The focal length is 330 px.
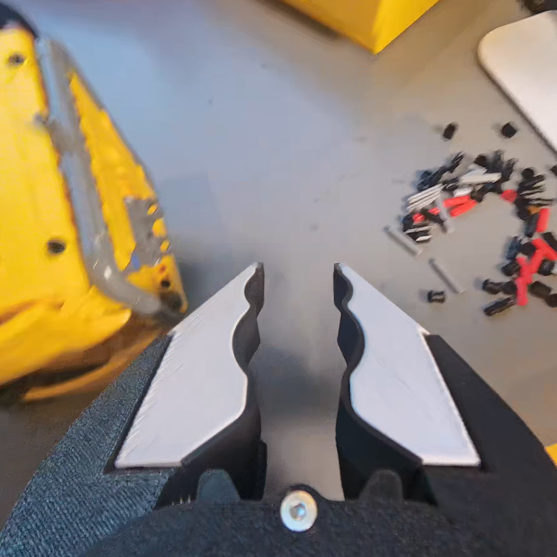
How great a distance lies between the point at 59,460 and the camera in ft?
0.208

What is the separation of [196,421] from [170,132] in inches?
8.90

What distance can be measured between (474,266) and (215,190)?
0.553 feet

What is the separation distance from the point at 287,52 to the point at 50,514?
0.993 feet

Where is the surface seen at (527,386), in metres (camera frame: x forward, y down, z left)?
(0.159, 0.057, -0.131)

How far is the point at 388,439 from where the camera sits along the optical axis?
0.063 metres

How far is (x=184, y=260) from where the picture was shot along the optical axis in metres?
0.205

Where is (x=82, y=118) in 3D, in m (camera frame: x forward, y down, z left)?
(0.116, -0.052, 0.063)

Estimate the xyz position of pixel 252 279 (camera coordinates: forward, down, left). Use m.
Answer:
(0.124, 0.001, 0.009)

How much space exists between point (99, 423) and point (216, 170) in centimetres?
18.8

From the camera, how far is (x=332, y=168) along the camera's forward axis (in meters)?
0.221

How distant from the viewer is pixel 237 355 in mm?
91

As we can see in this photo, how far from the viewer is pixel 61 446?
0.066 m

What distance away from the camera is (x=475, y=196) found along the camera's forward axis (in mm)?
197

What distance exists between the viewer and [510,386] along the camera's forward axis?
6.28 inches

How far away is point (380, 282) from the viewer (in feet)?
0.617
